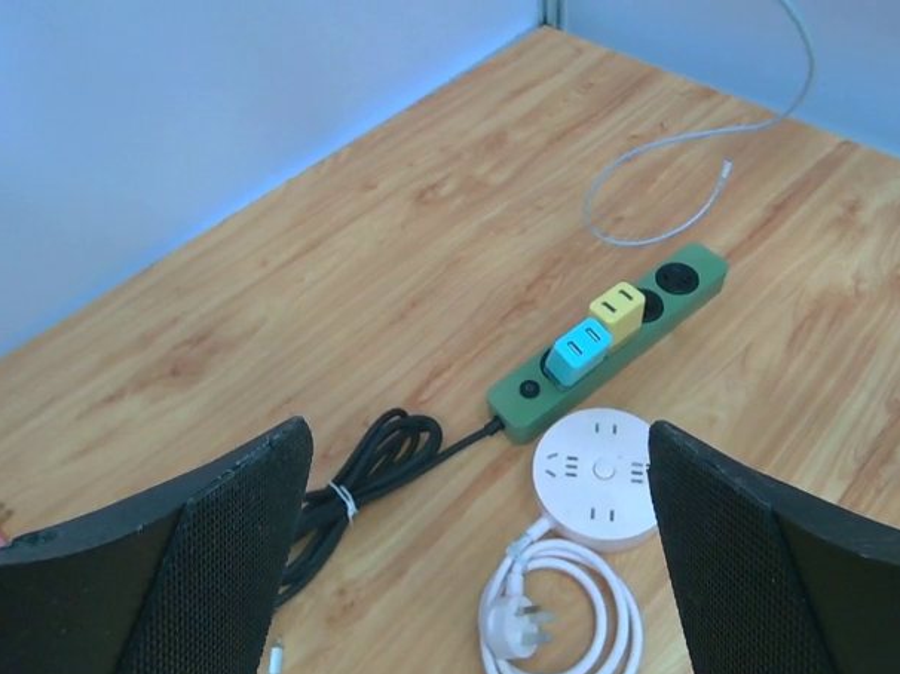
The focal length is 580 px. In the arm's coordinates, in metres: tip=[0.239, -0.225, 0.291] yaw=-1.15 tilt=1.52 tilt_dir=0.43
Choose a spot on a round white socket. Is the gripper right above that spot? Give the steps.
Round white socket: at (599, 478)
Going straight down, the gripper lands at: (526, 649)
Offset right in the image ≈ 0.054 m
Offset up in the image ≈ 0.107 m
Image right, in the arm's axes = (cos(yaw), sin(yaw)) = (cos(-1.15), sin(-1.15)) = (0.408, -0.913)
Image up, in the arm's axes = (-sin(yaw), cos(yaw)) = (0.913, 0.408)
Move = offset right · image right + offset up · image up = 0.054 · (0.408, -0.913) + 0.107 · (0.913, 0.408) = (0.120, -0.006) m
Target = tip + move = (0.239, -0.225) + (0.120, -0.006) = (0.359, -0.231) m
Distance to move = √(0.120² + (-0.006)²) = 0.120 m
Lined up (within 0.02 m)? 0.120 ≥ 0.02, so no
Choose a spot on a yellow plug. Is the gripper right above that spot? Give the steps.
Yellow plug: at (620, 311)
Going straight down, the gripper lands at: (526, 649)
Offset right in the image ≈ 0.080 m
Offset up in the image ≈ 0.215 m
Image right, in the arm's axes = (cos(yaw), sin(yaw)) = (cos(-1.15), sin(-1.15)) = (0.408, -0.913)
Image up, in the arm's axes = (-sin(yaw), cos(yaw)) = (0.913, 0.408)
Move = offset right · image right + offset up · image up = 0.080 · (0.408, -0.913) + 0.215 · (0.913, 0.408) = (0.229, 0.015) m
Target = tip + move = (0.239, -0.225) + (0.229, 0.015) = (0.468, -0.210) m
Distance to move = √(0.229² + 0.015²) = 0.229 m
Lined up (within 0.02 m)? 0.229 ≥ 0.02, so no
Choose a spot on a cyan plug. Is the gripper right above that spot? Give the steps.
Cyan plug: at (576, 355)
Going straight down, the gripper lands at: (526, 649)
Offset right in the image ≈ 0.045 m
Offset up in the image ≈ 0.176 m
Image right, in the arm's axes = (cos(yaw), sin(yaw)) = (cos(-1.15), sin(-1.15)) = (0.408, -0.913)
Image up, in the arm's axes = (-sin(yaw), cos(yaw)) = (0.913, 0.408)
Move = offset right · image right + offset up · image up = 0.045 · (0.408, -0.913) + 0.176 · (0.913, 0.408) = (0.179, 0.031) m
Target = tip + move = (0.239, -0.225) + (0.179, 0.031) = (0.418, -0.194) m
Distance to move = √(0.179² + 0.031²) = 0.182 m
Lined up (within 0.02 m)? 0.182 ≥ 0.02, so no
